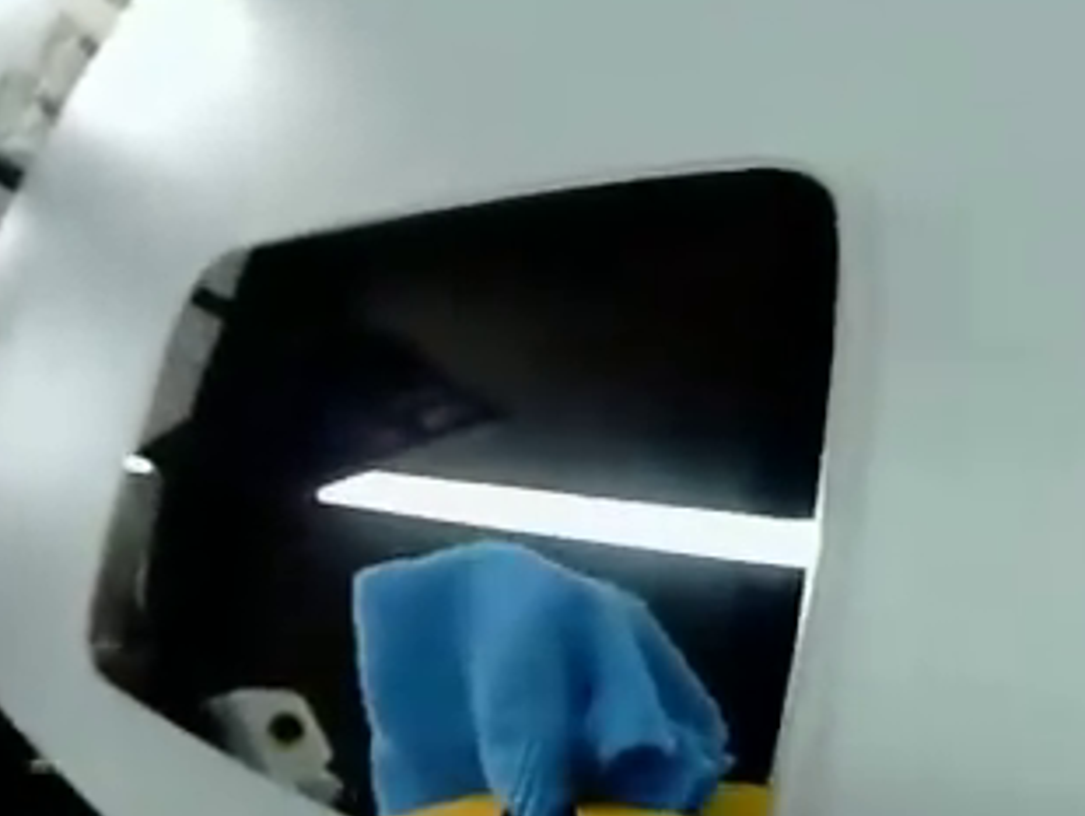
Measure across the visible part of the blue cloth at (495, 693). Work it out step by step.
Real span ≈ 5.5 cm
Edge pixels: (367, 709), (690, 669)
Span in pixels = √((690 − 367)² + (709 − 669)²) = 325 px
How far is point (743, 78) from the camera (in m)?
0.16
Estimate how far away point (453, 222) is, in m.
0.19
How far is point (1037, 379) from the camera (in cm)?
10.9
